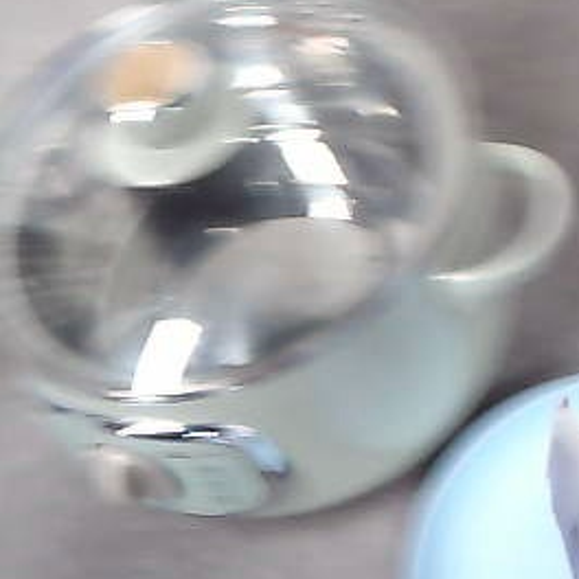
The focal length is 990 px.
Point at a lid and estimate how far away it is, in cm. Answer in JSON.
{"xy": [128, 213], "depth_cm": 52.4}
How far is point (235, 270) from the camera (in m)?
0.542
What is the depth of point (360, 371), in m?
0.386
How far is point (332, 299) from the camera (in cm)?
50.2
